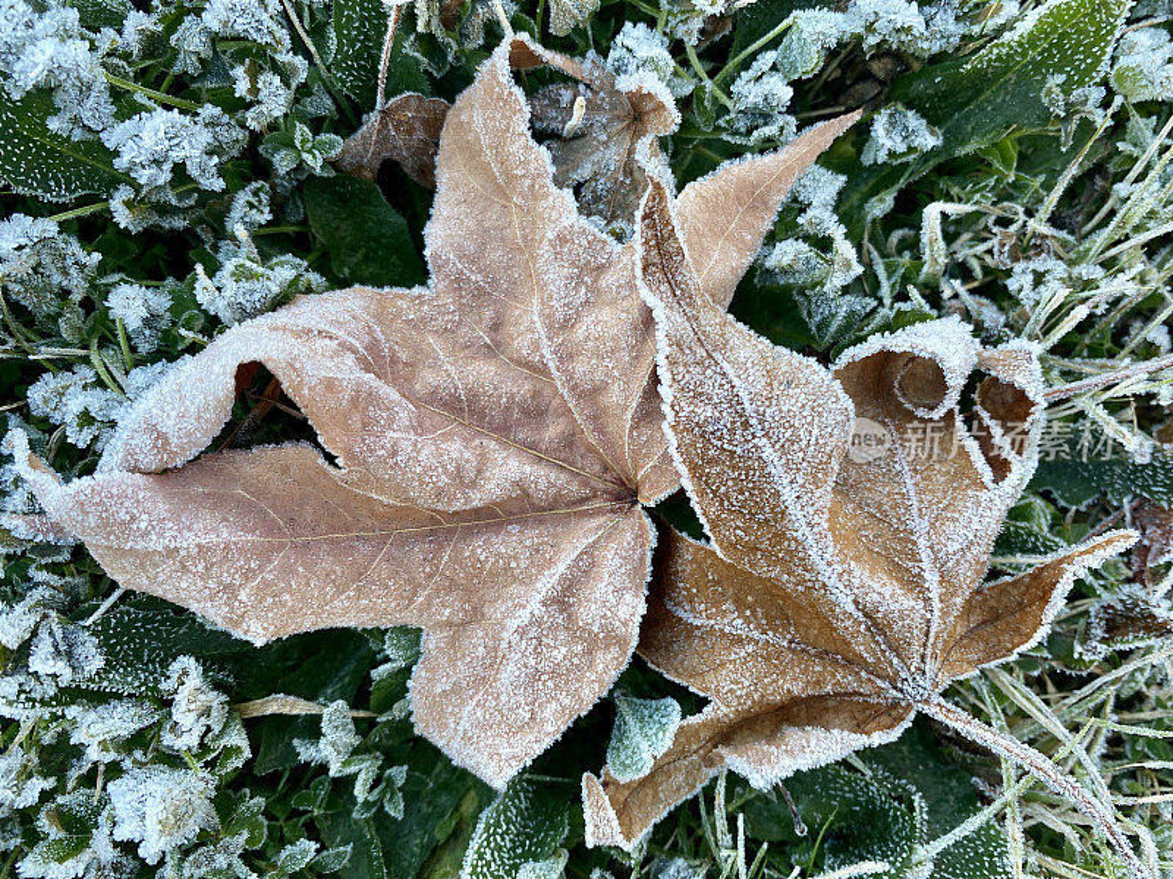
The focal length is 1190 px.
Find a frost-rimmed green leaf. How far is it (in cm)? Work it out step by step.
Position in the image: (641, 734)
Opposite edges: (616, 777), (664, 698)
Span in the image = √((664 - 616)² + (777 - 698)²) = 92 px
Actual span ≈ 1.6 cm
Distance = focal length × actual span / span in the image = 1190 × 1.6 / 92 = 20.7 cm
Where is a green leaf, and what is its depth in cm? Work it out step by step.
Position in the image: (159, 645)
Opposite edges: (101, 645), (251, 645)
Span in the image = 251 - 101 = 150 px
Actual span ≈ 2.7 cm
Distance = focal length × actual span / span in the image = 1190 × 2.7 / 150 = 21.4 cm
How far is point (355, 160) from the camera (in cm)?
22.1
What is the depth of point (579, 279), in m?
0.198
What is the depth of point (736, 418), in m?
0.183
